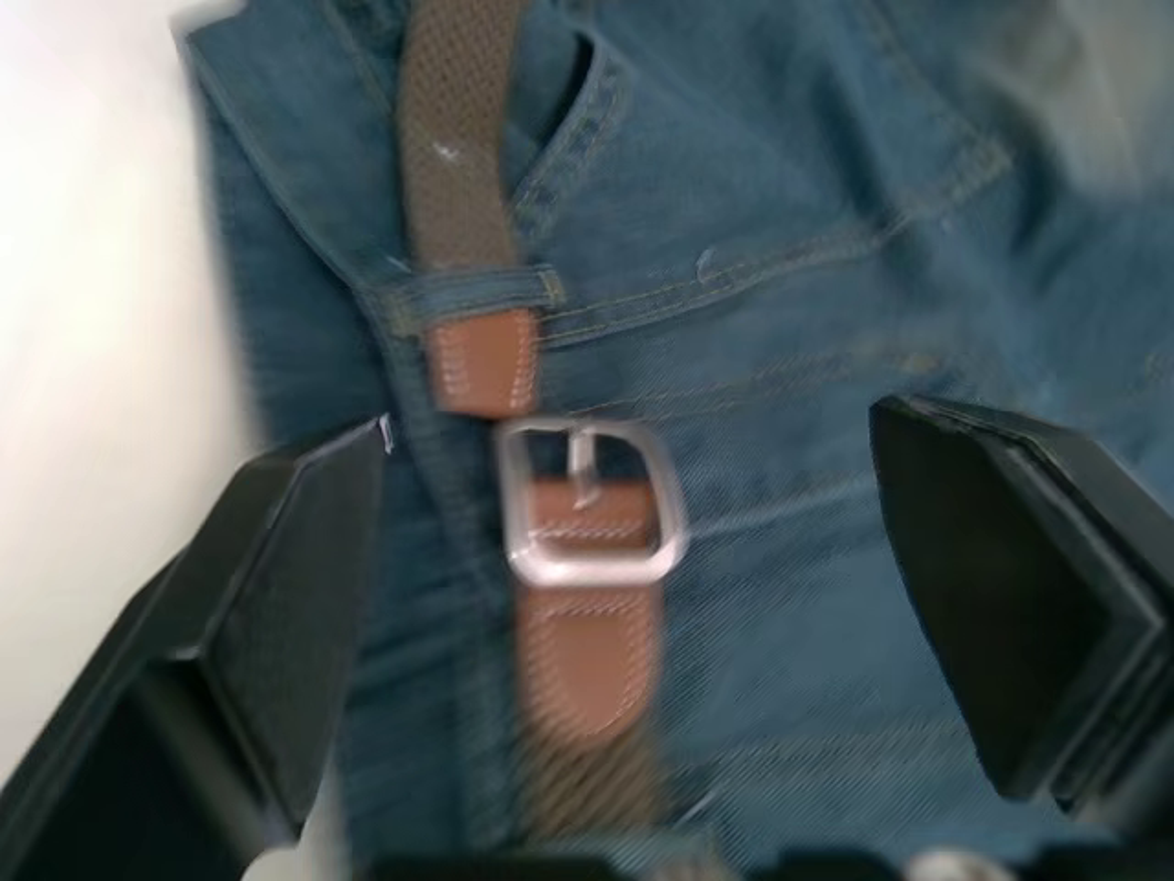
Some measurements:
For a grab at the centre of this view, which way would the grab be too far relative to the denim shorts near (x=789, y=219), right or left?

left

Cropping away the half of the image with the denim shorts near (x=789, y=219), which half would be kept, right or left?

left

